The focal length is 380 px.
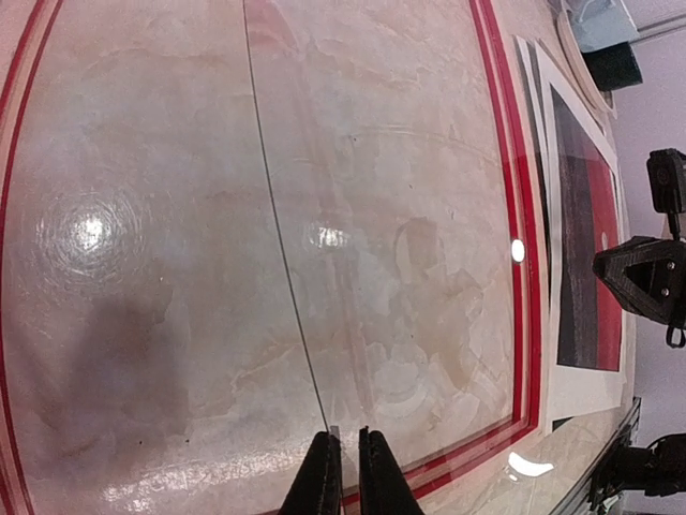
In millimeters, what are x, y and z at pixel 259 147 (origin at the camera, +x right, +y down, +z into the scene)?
(-36, -47, 155)

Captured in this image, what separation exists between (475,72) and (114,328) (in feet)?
0.971

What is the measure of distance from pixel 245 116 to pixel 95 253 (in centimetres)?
8.4

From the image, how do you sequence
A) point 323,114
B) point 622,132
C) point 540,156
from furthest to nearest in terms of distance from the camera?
point 622,132 → point 540,156 → point 323,114

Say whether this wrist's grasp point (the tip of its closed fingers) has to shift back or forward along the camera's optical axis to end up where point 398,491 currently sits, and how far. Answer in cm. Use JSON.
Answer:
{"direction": "back", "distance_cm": 3.1}

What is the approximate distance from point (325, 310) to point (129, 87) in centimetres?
12.6

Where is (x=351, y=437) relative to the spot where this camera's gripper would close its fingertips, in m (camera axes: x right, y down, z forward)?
(0.002, 0.034, 0.073)

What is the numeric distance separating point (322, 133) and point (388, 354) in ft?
0.370

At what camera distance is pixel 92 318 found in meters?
0.111

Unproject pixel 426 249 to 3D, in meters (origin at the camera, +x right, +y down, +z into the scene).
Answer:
(0.045, -0.005, 0.207)

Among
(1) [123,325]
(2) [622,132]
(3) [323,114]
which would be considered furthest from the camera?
(2) [622,132]

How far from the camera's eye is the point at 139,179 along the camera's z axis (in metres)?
0.125

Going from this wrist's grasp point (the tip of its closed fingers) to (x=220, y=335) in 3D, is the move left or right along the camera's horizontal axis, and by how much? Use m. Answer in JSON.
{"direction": "left", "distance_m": 0.049}

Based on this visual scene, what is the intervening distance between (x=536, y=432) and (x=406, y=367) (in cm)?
14.4

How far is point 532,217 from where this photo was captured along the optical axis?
0.268 m

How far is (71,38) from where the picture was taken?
10.7 centimetres

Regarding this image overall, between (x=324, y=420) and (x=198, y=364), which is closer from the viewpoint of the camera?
(x=198, y=364)

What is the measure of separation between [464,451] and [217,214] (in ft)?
0.648

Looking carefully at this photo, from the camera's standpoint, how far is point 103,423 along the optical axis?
107 mm

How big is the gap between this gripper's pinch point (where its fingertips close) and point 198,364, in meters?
0.068

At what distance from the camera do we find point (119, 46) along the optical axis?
0.120 metres

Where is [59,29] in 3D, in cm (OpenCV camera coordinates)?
(-11.6, -9.3, 10.4)

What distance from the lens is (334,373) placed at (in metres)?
0.166

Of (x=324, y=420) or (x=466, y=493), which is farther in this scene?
(x=466, y=493)

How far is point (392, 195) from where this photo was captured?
0.196m

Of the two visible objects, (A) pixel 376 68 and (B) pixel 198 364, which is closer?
(B) pixel 198 364

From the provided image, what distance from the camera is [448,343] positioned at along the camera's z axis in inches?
8.33
